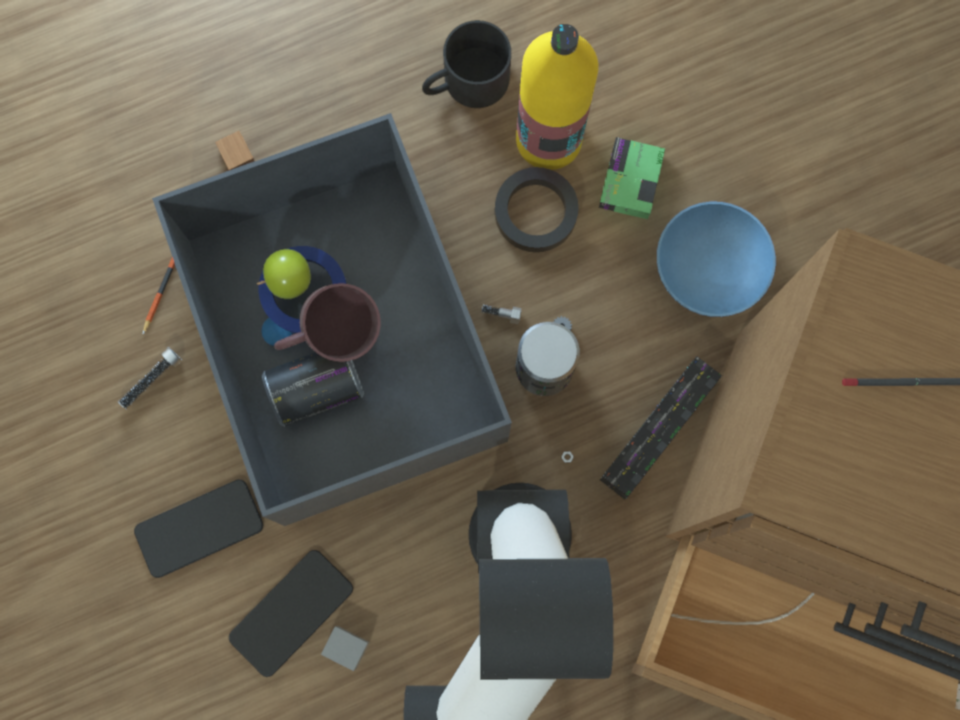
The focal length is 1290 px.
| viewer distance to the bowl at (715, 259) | 168 centimeters |
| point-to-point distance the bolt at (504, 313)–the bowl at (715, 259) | 29 centimeters |
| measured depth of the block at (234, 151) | 168 centimeters |
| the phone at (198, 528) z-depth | 161 centimeters |
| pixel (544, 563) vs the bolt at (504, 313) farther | the bolt at (504, 313) |
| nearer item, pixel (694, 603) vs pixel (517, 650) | pixel (517, 650) |
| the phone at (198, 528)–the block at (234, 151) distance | 49 centimeters |
